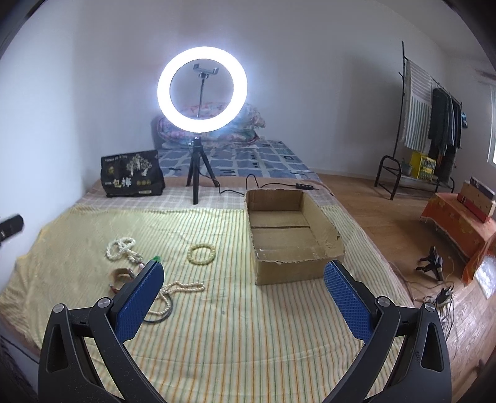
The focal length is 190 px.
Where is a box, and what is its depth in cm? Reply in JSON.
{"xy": [295, 240], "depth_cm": 42.1}
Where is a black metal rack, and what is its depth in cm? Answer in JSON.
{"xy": [400, 175], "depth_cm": 133.3}
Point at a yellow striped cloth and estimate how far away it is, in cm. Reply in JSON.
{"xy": [238, 340], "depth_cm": 22.3}
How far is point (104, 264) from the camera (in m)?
0.315
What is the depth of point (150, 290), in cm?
8.2
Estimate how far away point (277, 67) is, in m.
1.378
